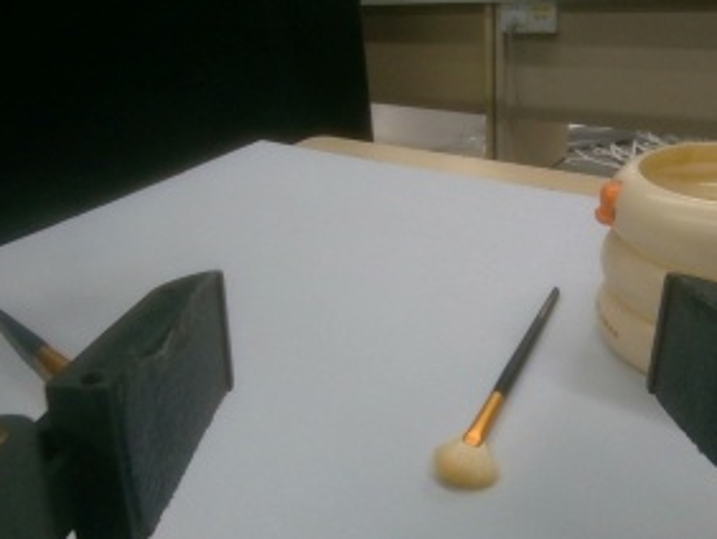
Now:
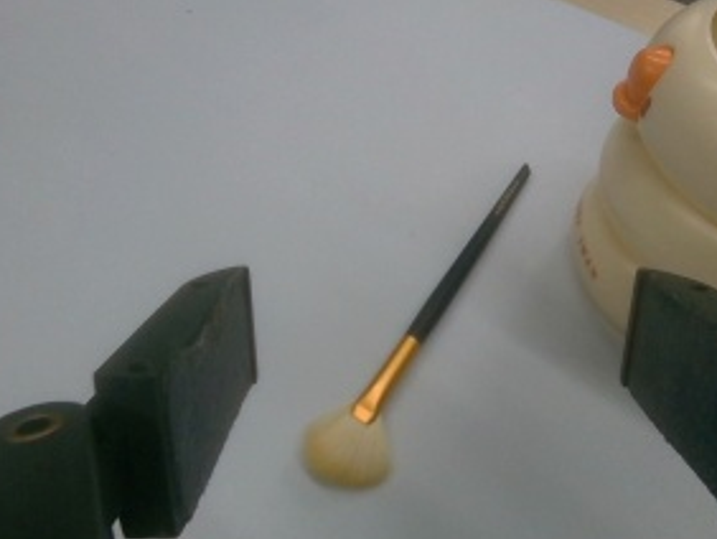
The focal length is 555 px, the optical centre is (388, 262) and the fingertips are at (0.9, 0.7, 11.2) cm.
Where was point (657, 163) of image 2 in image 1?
[631, 244]
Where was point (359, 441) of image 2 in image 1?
[473, 457]
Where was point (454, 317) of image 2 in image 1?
[525, 380]
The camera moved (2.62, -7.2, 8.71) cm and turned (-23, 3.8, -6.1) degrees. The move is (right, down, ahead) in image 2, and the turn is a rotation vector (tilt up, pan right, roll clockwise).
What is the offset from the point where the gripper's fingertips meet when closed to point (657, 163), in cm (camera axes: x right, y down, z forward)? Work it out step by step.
Same point in image 1: (631, 244)
Lens distortion: small
Corrected for the turn = (631, 244) rotated by (23, -3.8, 6.1) degrees = (620, 36)
Parallax in y = 36 - 163 = -127 px
Pixels from centre = 36 - 262 = -226 px
Depth = (focal length * move down - pixels from centre * move ahead) / parallax = (555 * (-7.2) - (-226) * 8.71) / (-127) = (-3996 - (-1968.46)) / (-127) = -2027.54 / (-127) = 16.0 cm
Right of the camera = (x - centre x) * depth / focal length = (657 - 388) * 16.0 / 555 = 7.8 cm
Down from the camera = (y - centre y) * depth / focal length = (163 - 262) * 16.0 / 555 = -2.9 cm
Offset = (right, down, depth) - fingertips = (7.8, -2.9, 16.0) - (0.9, 0.7, 11.2) = (6.9, -3.6, 4.8) cm
Between the fingers? no
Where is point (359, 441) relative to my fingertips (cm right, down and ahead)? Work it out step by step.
Same point in image 1: (473, 457)
Lens distortion: small
Corrected for the turn = (473, 457) rotated by (23, -3.8, 6.1) degrees = (423, 232)
Parallax in y = 232 - 441 = -209 px
Pixels from centre = 232 - 262 = -30 px
Depth = (focal length * move down - pixels from centre * move ahead) / parallax = (555 * (-7.2) - (-30) * 8.71) / (-209) = (-3996 - (-261.3)) / (-209) = -3734.7 / (-209) = 17.9 cm
Right of the camera = (x - centre x) * depth / focal length = (359 - 388) * 17.9 / 555 = -0.9 cm
Down from the camera = (y - centre y) * depth / focal length = (441 - 262) * 17.9 / 555 = 5.8 cm
Offset = (right, down, depth) - fingertips = (-0.9, 5.8, 17.9) - (0.9, 0.7, 11.2) = (-1.8, 5.1, 6.7) cm
Between the fingers? no
